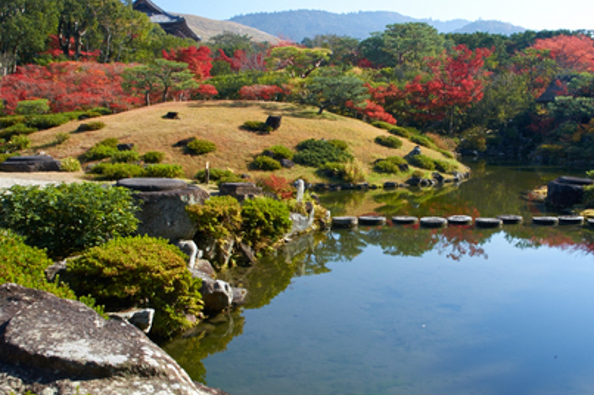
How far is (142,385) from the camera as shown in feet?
13.1

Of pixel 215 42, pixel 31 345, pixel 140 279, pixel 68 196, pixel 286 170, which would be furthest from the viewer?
pixel 215 42

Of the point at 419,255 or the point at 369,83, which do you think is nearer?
the point at 419,255

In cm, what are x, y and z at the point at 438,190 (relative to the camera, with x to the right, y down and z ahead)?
(596, -29, 2185)

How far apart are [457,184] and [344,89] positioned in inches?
363

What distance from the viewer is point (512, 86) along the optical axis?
120ft

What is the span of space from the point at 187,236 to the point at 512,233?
28.0 feet

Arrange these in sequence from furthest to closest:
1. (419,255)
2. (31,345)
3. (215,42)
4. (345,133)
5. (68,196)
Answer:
(215,42)
(345,133)
(419,255)
(68,196)
(31,345)

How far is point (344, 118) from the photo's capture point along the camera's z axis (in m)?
29.0

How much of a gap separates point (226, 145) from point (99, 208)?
602 inches

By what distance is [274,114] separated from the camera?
93.6ft

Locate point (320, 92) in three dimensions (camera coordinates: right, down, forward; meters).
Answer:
(1.40, -5.91, 30.22)

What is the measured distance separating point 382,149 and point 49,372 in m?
22.8

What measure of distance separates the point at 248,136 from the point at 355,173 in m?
5.50

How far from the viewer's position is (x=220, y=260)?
10.4 metres

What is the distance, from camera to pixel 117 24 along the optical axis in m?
46.5

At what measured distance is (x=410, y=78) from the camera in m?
40.1

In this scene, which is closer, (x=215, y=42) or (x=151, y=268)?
(x=151, y=268)

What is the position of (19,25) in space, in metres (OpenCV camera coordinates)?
(-19.13, -11.94, 40.39)

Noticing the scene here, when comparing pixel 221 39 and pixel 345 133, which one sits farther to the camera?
pixel 221 39

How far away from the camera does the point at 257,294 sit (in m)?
9.04

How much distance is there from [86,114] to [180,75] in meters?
5.61

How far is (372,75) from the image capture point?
133ft
